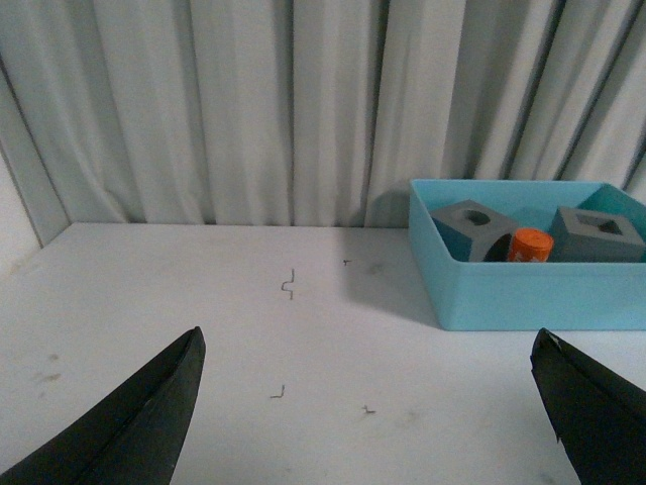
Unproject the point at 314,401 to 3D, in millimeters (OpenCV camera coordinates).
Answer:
(-8, 150, 395)

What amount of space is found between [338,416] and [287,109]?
16.48 inches

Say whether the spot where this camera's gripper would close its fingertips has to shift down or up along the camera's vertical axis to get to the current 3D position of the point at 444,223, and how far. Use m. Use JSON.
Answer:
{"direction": "up", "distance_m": 0.054}

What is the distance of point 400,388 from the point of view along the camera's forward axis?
409 millimetres

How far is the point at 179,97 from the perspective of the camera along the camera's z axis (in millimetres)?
565

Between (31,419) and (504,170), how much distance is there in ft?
2.26

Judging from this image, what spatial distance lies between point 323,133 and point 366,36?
0.14 m

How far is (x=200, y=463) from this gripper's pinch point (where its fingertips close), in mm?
310

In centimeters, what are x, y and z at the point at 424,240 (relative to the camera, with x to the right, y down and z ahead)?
(13.6, -1.0, 53.8)

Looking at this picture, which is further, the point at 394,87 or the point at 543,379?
the point at 394,87

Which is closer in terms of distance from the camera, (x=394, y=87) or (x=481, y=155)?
(x=394, y=87)

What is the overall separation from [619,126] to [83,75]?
0.77 m

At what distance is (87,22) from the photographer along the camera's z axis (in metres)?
0.52

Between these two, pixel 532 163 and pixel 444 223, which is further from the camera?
pixel 532 163

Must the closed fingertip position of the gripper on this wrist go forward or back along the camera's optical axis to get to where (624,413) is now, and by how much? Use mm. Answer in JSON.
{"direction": "back", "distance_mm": 29}

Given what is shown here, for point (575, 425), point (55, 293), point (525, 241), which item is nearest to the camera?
point (575, 425)

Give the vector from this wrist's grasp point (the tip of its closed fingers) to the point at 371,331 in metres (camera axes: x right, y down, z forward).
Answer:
(0.050, 0.078, 0.379)

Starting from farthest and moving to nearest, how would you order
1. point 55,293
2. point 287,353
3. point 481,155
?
point 481,155, point 55,293, point 287,353

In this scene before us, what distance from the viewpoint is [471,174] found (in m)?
0.64

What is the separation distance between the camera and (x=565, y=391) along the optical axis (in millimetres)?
87

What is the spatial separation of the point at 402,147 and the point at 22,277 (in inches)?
22.58

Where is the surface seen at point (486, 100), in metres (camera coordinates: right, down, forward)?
(0.237, -0.215, 0.582)

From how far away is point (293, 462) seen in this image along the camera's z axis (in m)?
0.34

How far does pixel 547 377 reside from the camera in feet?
0.31

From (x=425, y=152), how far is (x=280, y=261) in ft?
0.90

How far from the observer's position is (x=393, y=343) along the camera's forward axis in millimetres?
464

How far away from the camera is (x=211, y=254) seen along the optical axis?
2.033ft
